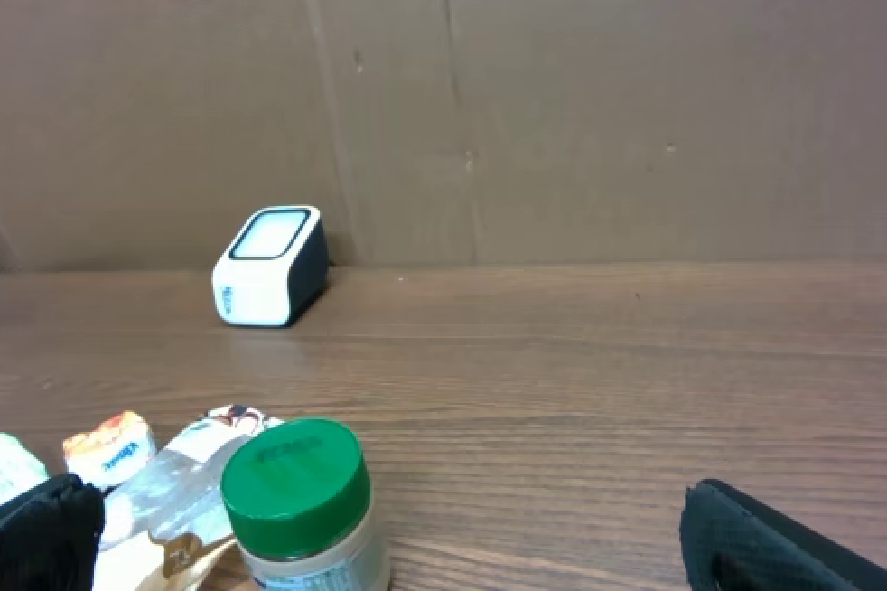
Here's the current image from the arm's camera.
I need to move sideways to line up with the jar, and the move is 4.7 cm to the left.
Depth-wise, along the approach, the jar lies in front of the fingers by 12.4 cm.
